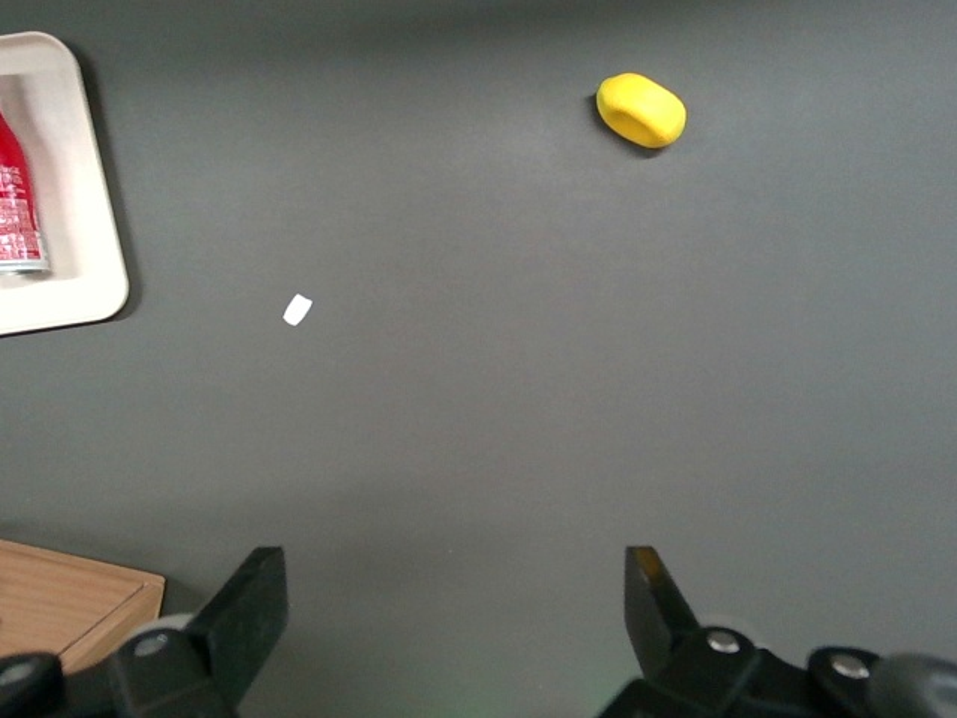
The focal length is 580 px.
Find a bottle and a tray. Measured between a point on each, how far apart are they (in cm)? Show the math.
Bottle: at (18, 210), depth ≈ 52.8 cm
Tray: at (75, 299), depth ≈ 56.7 cm
Offset in the image plane ≈ 8.3 cm
Depth offset = 56.7 - 52.8 = 3.9 cm
Total distance = √(offset in the image plane² + depth offset²) = √(8.3² + 3.9²) = 9.2 cm
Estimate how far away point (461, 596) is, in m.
0.611
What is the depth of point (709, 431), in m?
0.599
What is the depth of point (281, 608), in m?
0.139
